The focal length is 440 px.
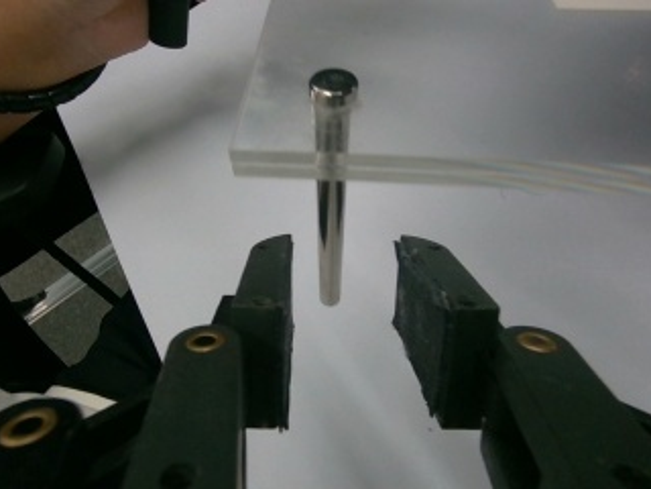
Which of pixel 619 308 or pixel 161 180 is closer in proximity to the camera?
pixel 619 308

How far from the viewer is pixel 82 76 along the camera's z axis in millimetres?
262

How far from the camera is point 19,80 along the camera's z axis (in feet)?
0.781

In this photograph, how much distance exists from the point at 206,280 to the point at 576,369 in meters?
0.174

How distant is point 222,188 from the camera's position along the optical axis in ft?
0.837

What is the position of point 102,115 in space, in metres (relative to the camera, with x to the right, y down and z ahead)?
(-0.200, -0.116, 0.388)

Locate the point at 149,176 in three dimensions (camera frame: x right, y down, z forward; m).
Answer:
(-0.118, -0.046, 0.292)

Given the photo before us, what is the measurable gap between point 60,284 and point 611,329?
5.907 ft

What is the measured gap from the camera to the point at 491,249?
17.2 centimetres

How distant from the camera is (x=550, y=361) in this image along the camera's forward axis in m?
0.066

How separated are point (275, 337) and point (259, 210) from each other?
0.540ft

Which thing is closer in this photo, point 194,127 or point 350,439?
point 350,439

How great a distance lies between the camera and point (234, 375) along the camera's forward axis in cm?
6.1

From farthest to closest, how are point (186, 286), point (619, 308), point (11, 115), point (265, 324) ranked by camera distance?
point (11, 115) > point (186, 286) > point (619, 308) > point (265, 324)

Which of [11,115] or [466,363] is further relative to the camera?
[11,115]

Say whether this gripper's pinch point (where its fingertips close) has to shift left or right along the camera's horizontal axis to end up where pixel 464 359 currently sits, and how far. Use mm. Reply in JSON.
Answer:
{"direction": "right", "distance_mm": 19}

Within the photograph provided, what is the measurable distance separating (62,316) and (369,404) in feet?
5.256

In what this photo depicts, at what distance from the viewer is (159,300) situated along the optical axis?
0.214 meters

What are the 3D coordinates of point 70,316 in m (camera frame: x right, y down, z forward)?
(-0.855, 0.242, 1.442)

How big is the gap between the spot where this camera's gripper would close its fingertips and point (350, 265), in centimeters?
7.6

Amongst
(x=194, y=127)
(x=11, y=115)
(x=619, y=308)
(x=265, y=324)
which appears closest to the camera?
(x=265, y=324)

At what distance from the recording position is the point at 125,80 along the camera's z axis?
424mm

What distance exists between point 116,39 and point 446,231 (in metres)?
0.222

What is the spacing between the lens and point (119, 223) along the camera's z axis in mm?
270

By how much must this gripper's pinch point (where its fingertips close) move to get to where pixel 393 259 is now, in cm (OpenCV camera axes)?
(2.3, 0.0, 7.1)

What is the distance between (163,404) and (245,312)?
21 mm

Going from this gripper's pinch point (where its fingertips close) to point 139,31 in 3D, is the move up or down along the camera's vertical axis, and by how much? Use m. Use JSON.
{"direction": "up", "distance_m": 0.136}
